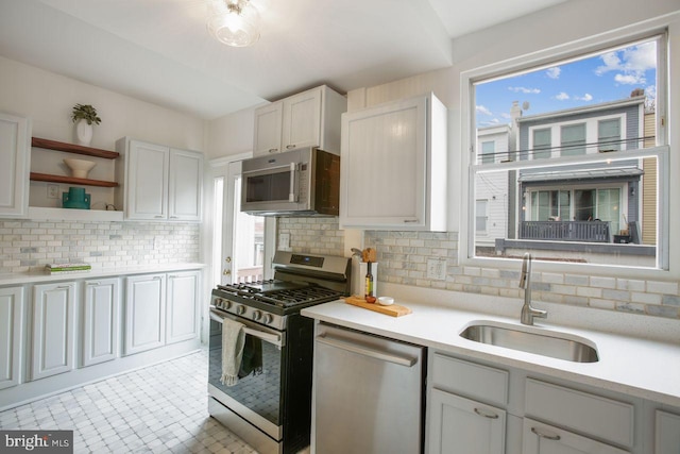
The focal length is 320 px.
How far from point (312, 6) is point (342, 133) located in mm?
756

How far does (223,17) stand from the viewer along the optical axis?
1479 mm

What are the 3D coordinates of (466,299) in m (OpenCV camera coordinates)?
(0.79, 0.45, 1.98)

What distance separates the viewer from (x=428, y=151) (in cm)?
185

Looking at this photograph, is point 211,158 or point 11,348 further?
point 211,158

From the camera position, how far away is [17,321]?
238 cm

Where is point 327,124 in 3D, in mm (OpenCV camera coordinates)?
(-90, -752, 2346)

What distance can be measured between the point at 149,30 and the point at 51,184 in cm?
197

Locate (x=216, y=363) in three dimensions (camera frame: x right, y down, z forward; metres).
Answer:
(-0.88, 0.96, 2.25)

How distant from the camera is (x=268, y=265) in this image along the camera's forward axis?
3158 millimetres

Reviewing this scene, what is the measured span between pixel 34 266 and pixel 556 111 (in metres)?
4.10

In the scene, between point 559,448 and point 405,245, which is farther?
point 405,245

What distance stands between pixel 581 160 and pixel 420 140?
87cm

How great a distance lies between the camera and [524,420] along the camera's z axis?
4.02 feet

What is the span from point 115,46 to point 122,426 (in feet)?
8.99

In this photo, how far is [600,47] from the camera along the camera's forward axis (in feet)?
5.71

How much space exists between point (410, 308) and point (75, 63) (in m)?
3.30

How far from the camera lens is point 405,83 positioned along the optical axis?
229cm

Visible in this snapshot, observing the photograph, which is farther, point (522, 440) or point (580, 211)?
point (580, 211)

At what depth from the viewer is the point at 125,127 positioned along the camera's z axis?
130 inches

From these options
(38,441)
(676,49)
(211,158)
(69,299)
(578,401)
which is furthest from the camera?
(211,158)

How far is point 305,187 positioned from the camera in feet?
7.13

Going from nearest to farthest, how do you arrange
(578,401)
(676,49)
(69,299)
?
1. (578,401)
2. (676,49)
3. (69,299)
